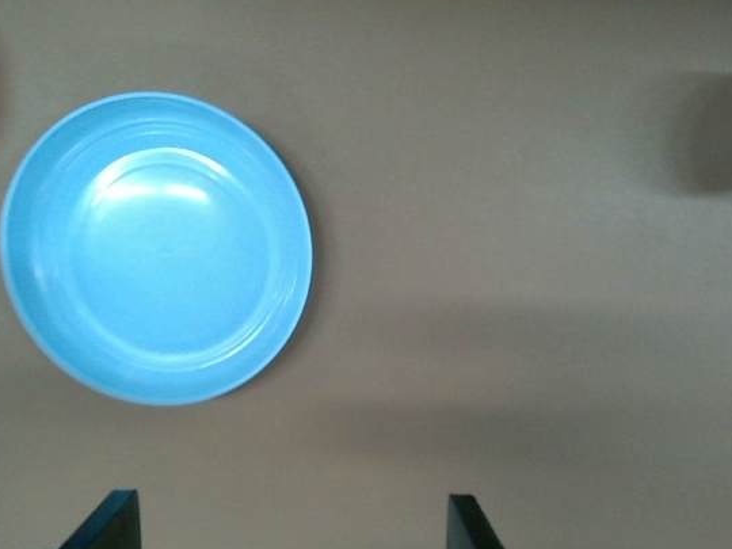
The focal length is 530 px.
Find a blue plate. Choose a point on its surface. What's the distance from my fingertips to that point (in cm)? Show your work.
Where the fingertips would meet: pixel (298, 506), depth ≈ 16.4 cm
Blue plate: pixel (156, 246), depth ≈ 35.3 cm
Forward = object depth - fingertip depth = 35.3 - 16.4 = 18.9 cm
Right of the fingertips ≈ -10.8 cm
Down from the fingertips ≈ -10.6 cm
Distance = √(forward² + right² + down²) = √(18.9² + (-10.8)² + (-10.6)²) = 24.2 cm
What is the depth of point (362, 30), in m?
0.334
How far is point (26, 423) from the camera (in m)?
0.379
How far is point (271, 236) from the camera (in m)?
0.351
